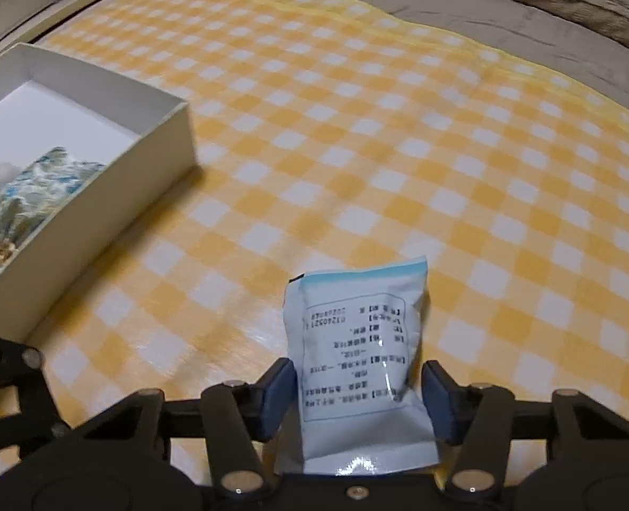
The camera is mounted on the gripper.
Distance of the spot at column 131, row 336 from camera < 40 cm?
yes
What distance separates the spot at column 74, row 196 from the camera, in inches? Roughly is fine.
7 in
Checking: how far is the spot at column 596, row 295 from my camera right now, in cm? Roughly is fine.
18 cm
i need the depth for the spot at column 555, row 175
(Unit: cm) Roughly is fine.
23 cm
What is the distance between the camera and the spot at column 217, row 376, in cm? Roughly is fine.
17 cm
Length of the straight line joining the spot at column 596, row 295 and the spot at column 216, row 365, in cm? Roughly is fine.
20 cm
